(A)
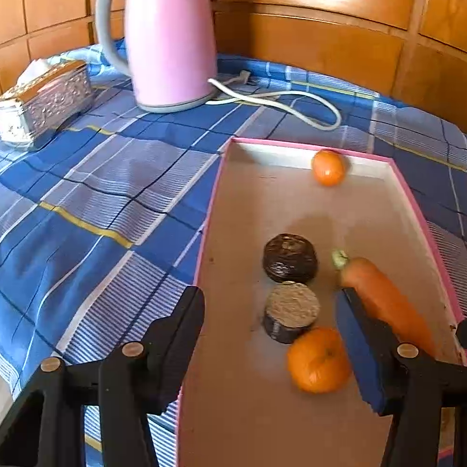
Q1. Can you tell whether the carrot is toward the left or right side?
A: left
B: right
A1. B

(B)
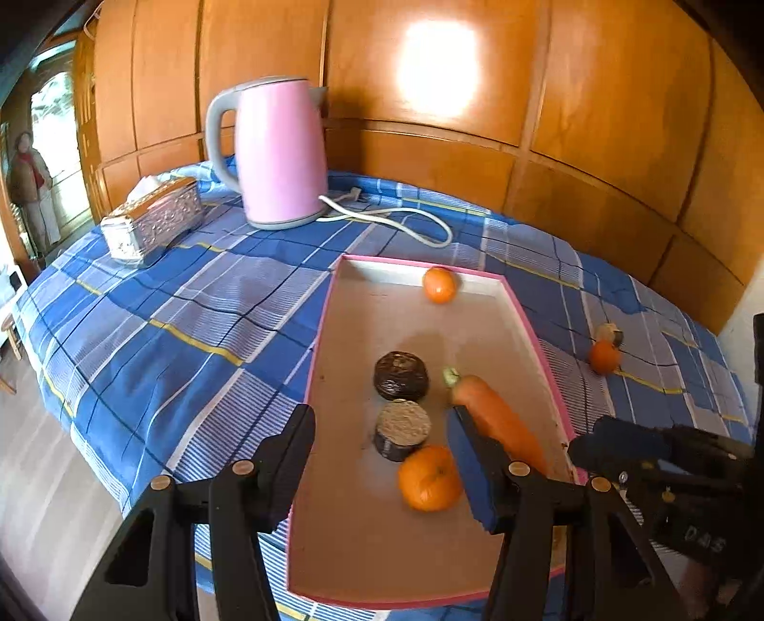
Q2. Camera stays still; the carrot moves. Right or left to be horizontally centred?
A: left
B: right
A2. A

